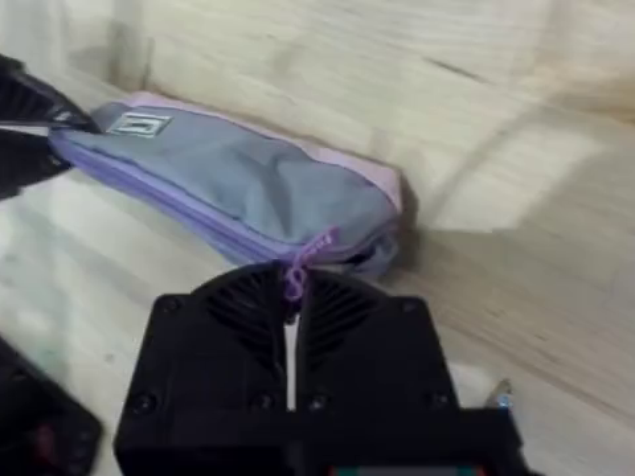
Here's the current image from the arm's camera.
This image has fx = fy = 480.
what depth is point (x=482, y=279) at 28.4 centimetres
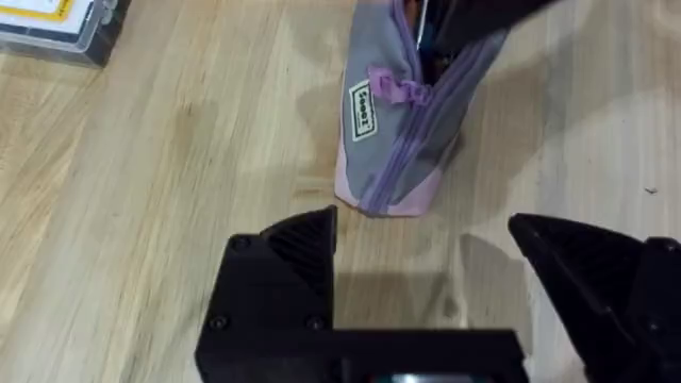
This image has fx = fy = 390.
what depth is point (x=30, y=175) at 31.2 centimetres
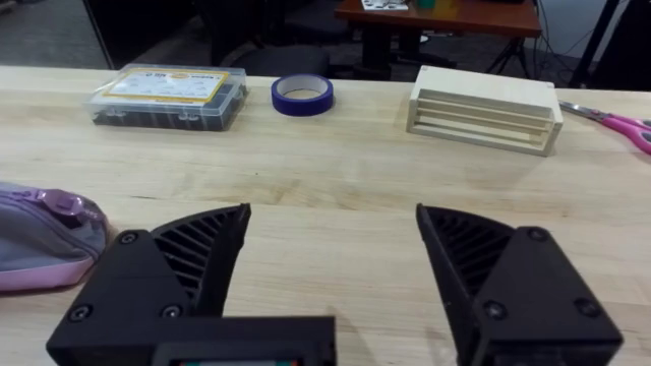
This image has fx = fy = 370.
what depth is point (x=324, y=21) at 195.1 centimetres
